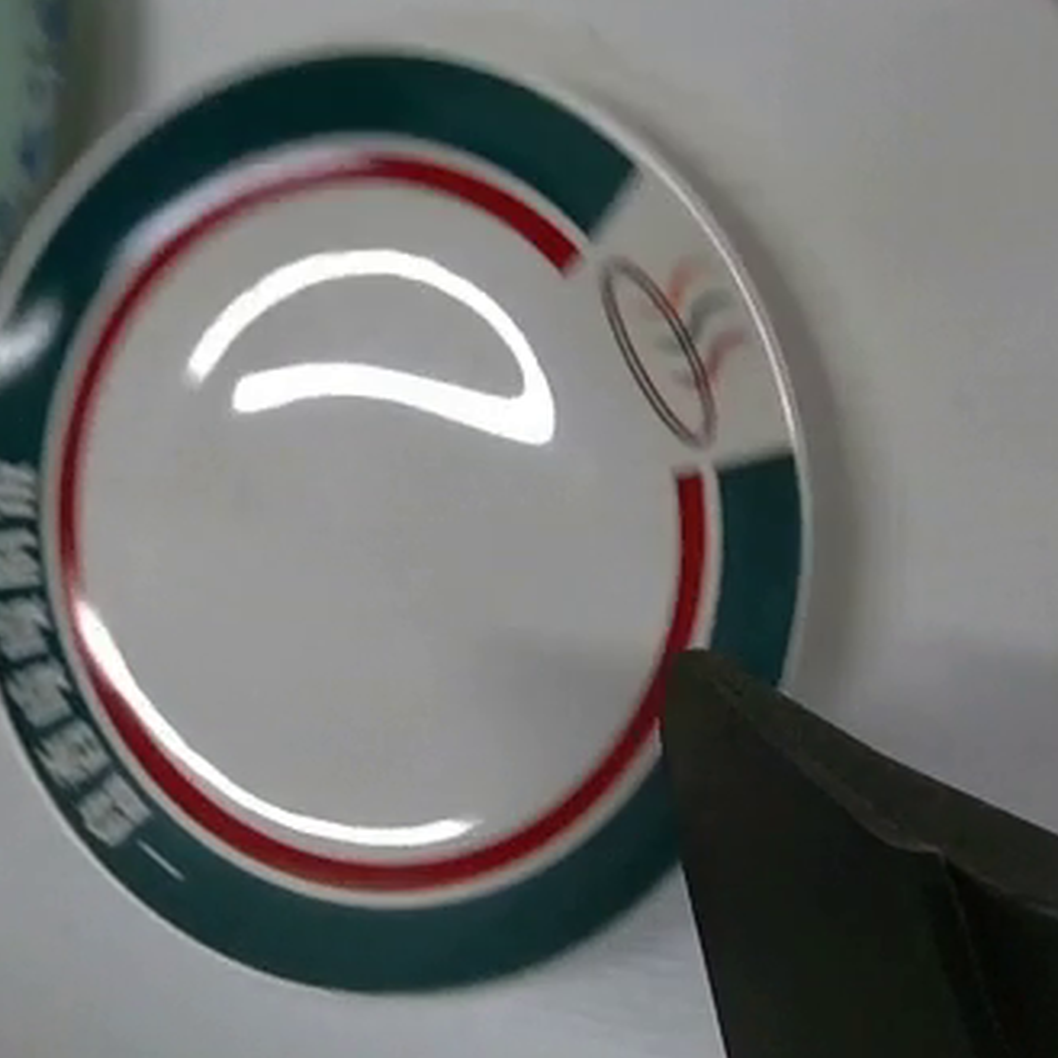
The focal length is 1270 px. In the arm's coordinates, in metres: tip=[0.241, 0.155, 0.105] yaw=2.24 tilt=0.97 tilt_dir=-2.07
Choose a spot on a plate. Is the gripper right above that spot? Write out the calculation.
Plate: at (384, 429)
Where the gripper would land: (579, 618)
Gap right in the picture ~ -0.039 m
Gap up in the picture ~ 0.035 m
Picture right, in the arm's axes = (cos(yaw), sin(yaw)) = (cos(2.24), sin(2.24)) = (-0.620, 0.784)
Picture up, in the arm's axes = (-sin(yaw), cos(yaw)) = (-0.784, -0.620)
Move = gap right * picture right + gap up * picture up = -0.039 * (-0.620, 0.784) + 0.035 * (-0.784, -0.620) = (-0.003, -0.052) m
Target = tip + move = (0.241, 0.155) + (-0.003, -0.052) = (0.238, 0.103) m
Length of the move = sqrt((-0.003)**2 + (-0.052)**2) = 0.052 m
Lined up (within 0.02 m)? 0.052 >= 0.02, so no
